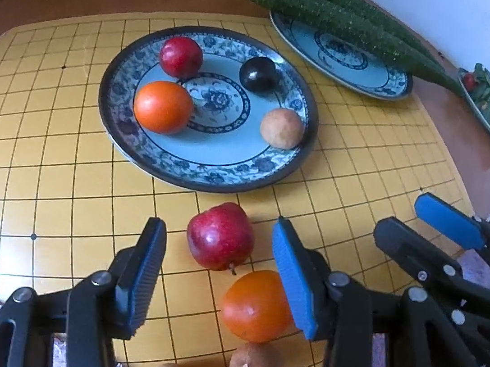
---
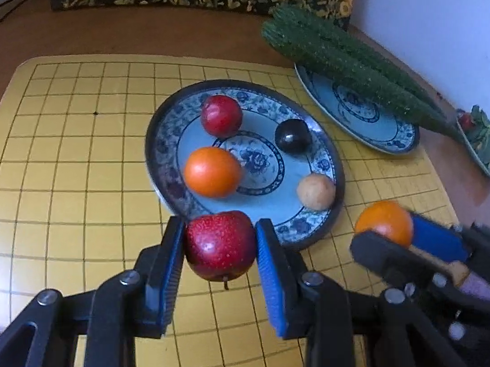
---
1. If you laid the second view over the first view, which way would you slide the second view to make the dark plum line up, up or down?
up
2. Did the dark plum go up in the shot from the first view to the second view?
no
